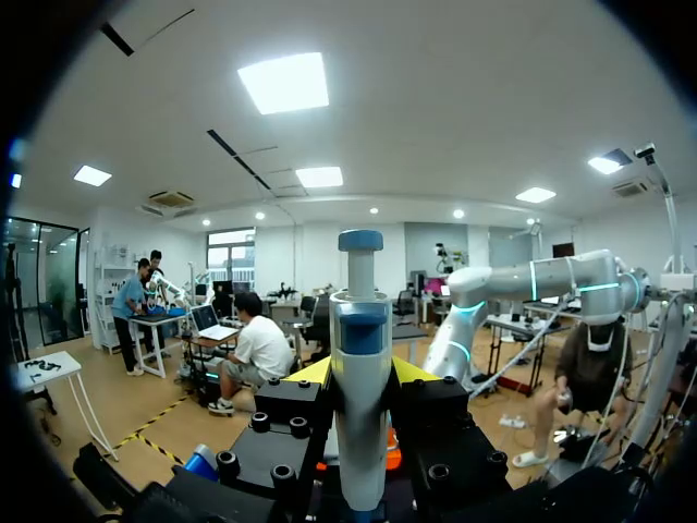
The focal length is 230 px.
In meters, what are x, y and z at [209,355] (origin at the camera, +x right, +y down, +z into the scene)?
(-1.785, 0.990, 2.202)

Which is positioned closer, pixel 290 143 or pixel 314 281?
pixel 290 143

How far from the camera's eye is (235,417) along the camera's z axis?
5.122ft

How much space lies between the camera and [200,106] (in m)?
1.16

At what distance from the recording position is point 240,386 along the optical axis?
7.092 ft

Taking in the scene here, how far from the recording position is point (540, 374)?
2014mm

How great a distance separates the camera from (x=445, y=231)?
542.0cm

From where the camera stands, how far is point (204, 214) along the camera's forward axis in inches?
142.41

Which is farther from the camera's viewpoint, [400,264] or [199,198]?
[400,264]

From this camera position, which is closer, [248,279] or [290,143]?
[290,143]

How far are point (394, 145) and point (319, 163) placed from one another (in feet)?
3.21

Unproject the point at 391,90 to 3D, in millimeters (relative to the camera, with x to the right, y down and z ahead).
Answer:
(246, -1413, 1381)

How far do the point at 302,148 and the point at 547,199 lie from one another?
4625mm

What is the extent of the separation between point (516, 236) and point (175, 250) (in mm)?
8945

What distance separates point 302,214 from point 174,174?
2.80 meters

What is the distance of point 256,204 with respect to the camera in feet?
12.05

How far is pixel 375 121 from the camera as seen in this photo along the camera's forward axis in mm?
1818
